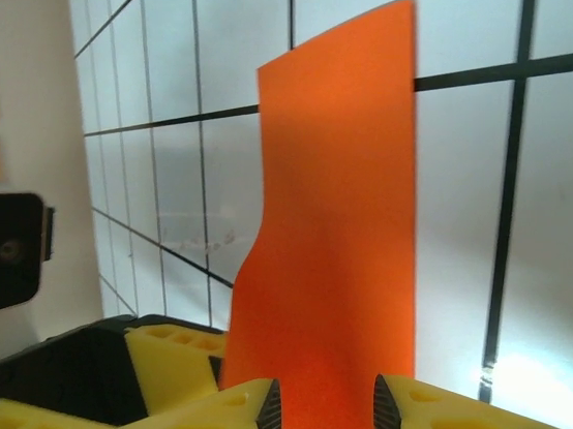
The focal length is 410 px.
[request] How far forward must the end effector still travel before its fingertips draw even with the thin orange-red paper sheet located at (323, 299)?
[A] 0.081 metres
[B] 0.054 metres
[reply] [A]
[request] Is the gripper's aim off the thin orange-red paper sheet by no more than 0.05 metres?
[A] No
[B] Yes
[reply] [B]
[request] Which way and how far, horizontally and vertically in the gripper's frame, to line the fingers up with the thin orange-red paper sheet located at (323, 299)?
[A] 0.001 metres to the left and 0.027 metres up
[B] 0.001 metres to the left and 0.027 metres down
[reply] [B]
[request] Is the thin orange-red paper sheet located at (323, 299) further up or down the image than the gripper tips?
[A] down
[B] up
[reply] [B]
